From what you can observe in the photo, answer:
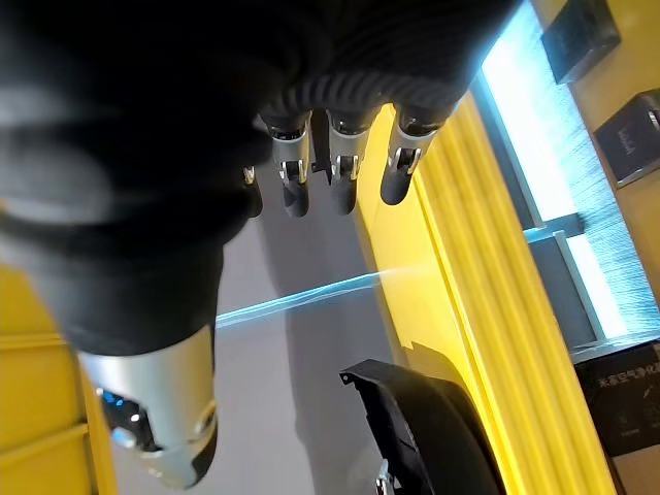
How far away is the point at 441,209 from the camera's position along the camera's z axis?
0.250 meters

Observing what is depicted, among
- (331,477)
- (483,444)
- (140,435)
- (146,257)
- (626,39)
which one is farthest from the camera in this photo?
(331,477)

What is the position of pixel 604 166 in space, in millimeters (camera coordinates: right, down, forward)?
(454, -152, 499)

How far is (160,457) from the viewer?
0.298 ft

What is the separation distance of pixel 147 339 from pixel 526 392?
0.257 metres

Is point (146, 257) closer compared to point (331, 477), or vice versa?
point (146, 257)

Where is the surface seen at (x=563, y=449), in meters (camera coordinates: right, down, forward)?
(0.173, 0.136, 0.222)

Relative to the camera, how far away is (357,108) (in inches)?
3.27

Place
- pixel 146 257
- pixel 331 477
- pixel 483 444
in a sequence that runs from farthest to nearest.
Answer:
1. pixel 331 477
2. pixel 483 444
3. pixel 146 257

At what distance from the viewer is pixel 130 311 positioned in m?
0.063

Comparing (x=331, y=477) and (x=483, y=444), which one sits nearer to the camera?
(x=483, y=444)

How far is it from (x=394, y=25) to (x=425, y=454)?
0.236 meters

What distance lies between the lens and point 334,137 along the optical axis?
0.458 ft

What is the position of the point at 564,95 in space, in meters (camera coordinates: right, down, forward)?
(0.421, -0.289, 0.540)

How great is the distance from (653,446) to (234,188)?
61.9 centimetres

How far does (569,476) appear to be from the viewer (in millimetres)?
219

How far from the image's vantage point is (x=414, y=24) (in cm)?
6.2

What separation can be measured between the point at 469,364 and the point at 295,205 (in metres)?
0.176

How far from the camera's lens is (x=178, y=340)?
73 mm

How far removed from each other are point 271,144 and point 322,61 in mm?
19

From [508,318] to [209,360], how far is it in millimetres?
228

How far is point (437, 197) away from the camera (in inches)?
9.91
